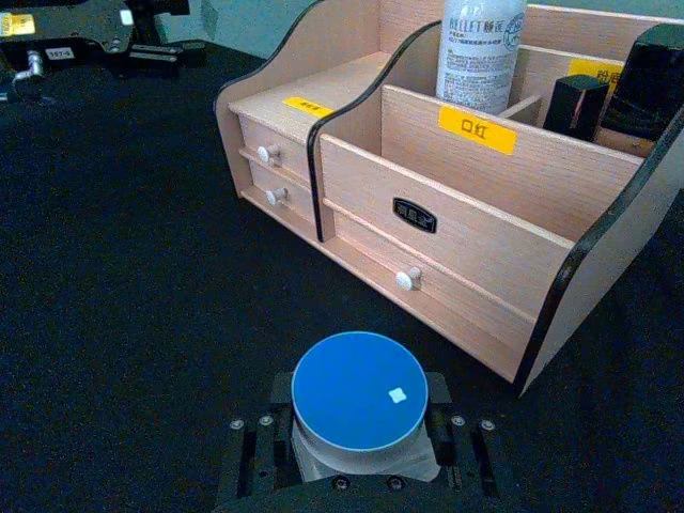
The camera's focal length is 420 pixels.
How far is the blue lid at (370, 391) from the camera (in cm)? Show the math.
True size ≈ 4.5 cm
Edges: (292, 391), (426, 391)
Apparent size = 426 − 292 = 134 px
Depth = focal length × true size / apparent size = 420 × 4.5 / 134 = 14.1 cm
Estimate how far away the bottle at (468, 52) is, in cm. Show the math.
True size ≈ 4.2 cm
Edges: (441, 50), (516, 58)
Apparent size = √((516 − 441)² + (58 − 50)²) = 75 px
Depth = focal length × true size / apparent size = 420 × 4.2 / 75 = 23.5 cm
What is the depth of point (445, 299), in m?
0.253
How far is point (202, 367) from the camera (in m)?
0.248
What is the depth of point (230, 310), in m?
0.279
